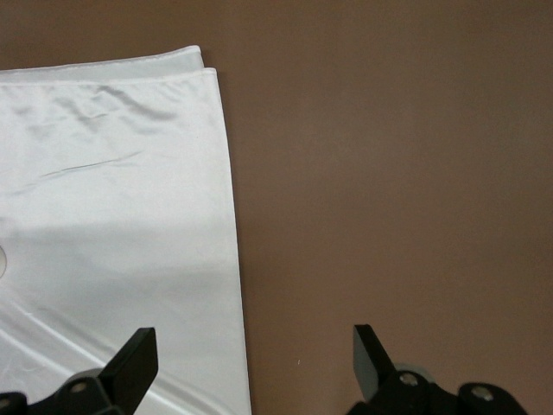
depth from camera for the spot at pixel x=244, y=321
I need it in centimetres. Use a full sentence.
The photo places the spot at pixel x=244, y=321 at a depth of 60cm.
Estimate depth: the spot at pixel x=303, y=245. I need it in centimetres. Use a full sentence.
The distance from the camera to the spot at pixel x=303, y=245 is 59cm.
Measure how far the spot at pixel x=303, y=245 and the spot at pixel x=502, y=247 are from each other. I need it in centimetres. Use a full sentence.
The direct distance between the spot at pixel x=303, y=245 and the spot at pixel x=502, y=247 works out to 36cm.
